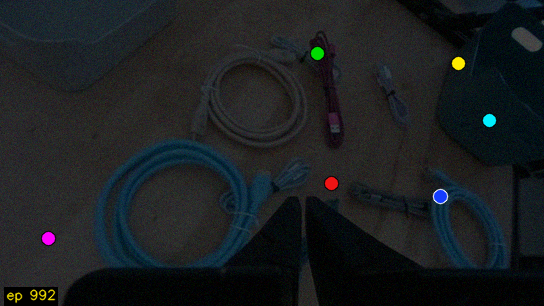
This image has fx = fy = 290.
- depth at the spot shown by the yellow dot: 52.4 cm
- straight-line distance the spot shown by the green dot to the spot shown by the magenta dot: 37.6 cm
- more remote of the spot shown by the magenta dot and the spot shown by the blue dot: the spot shown by the blue dot
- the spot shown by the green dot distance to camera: 41.2 cm
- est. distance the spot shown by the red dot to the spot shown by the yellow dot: 37.5 cm
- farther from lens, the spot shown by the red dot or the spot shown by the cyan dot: the spot shown by the cyan dot
